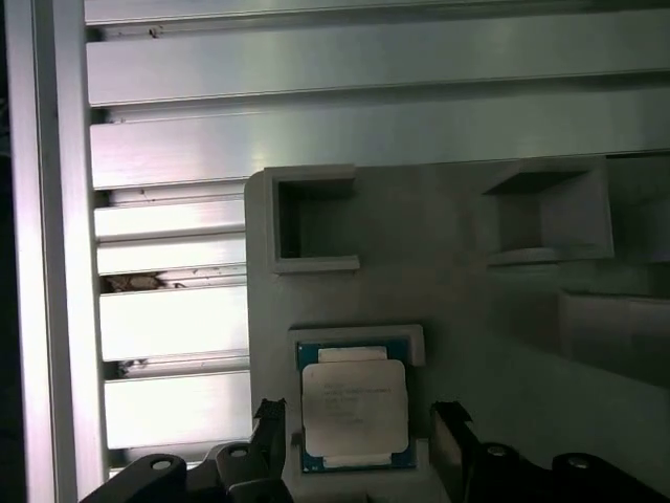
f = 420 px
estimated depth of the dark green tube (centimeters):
No dark green tube visible
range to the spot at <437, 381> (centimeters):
18.6
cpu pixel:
<354, 409>
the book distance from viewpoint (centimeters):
Not found
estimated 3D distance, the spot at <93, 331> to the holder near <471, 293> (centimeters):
17.4
